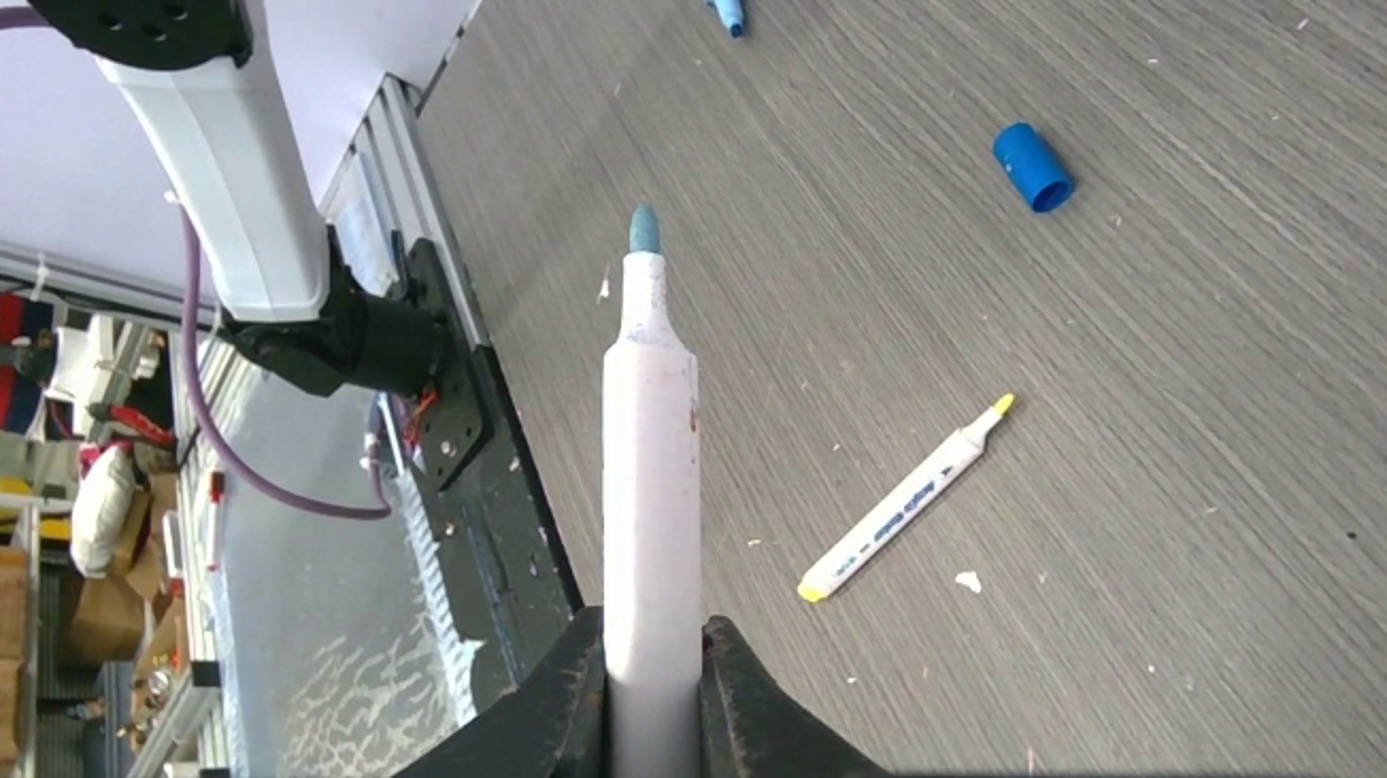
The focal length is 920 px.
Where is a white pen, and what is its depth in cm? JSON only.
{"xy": [934, 472], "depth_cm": 33.8}
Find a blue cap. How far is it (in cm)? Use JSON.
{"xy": [1028, 160], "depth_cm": 31.7}
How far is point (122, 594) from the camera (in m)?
3.727
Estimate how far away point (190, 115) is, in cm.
37.8
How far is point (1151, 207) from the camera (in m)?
0.298
